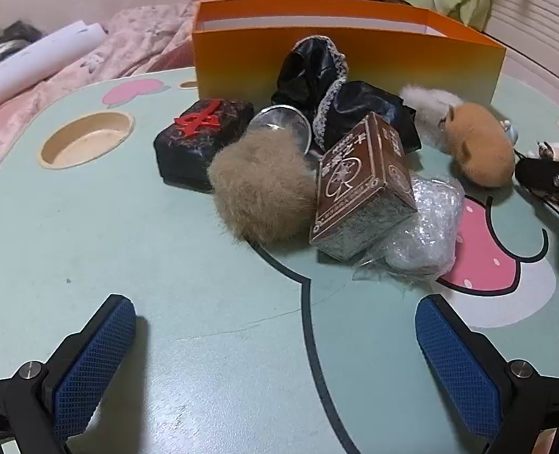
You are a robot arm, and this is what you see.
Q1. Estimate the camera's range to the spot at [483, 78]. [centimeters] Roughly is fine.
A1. 20 cm.

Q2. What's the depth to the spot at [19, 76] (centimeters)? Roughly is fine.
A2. 70 cm.

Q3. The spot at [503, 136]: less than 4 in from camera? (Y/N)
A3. N.

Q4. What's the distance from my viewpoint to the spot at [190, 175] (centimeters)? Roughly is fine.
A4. 16 cm.

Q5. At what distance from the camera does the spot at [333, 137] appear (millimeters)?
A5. 160 mm.

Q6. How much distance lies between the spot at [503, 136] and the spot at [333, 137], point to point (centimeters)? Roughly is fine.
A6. 10 cm.

